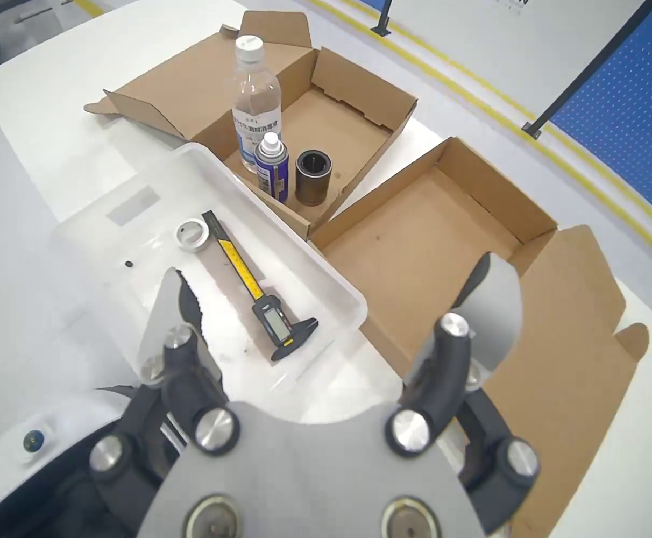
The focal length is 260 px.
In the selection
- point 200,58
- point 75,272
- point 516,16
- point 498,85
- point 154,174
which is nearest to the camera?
point 75,272

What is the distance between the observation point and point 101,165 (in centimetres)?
38.2

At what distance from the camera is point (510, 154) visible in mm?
1661

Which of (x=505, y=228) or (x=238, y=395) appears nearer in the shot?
(x=238, y=395)

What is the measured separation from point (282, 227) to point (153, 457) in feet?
0.771

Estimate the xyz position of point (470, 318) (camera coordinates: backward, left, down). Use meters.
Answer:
(-0.084, -0.047, 0.016)

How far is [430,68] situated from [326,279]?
234.9 cm

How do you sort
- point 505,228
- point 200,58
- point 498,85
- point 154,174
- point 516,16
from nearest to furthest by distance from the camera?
1. point 154,174
2. point 505,228
3. point 200,58
4. point 516,16
5. point 498,85

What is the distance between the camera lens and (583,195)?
163.0 centimetres

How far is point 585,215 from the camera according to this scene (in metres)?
1.572

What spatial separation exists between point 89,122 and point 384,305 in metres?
0.596

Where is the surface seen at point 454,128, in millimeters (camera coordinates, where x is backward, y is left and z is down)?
(-1675, -869, -939)

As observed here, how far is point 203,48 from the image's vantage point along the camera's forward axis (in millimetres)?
493

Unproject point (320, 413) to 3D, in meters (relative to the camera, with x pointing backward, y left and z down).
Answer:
(-0.313, 0.006, 0.173)

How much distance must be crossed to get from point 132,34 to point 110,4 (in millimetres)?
2038

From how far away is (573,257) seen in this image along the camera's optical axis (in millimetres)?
373

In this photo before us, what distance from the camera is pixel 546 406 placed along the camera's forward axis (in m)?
0.321

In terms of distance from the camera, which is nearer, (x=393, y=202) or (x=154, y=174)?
(x=154, y=174)

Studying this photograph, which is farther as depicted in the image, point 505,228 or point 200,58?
point 200,58

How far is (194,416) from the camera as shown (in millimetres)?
65

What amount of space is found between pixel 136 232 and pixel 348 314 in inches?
11.91

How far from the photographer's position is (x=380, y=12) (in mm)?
1952

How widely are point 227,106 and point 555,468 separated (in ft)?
2.228
